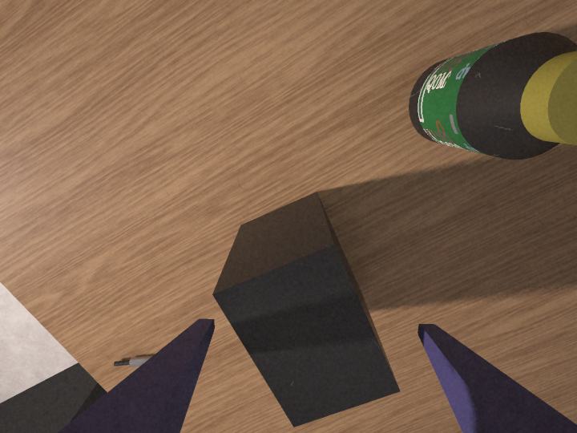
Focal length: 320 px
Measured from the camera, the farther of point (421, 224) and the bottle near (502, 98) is point (421, 224).
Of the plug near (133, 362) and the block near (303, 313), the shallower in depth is the block.
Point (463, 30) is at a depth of 185 millimeters.
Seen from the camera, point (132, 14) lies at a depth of 182 millimeters.
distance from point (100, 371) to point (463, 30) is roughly 354 millimeters
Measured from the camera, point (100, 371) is 264 millimeters away.
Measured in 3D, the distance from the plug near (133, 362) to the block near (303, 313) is 183 millimeters.
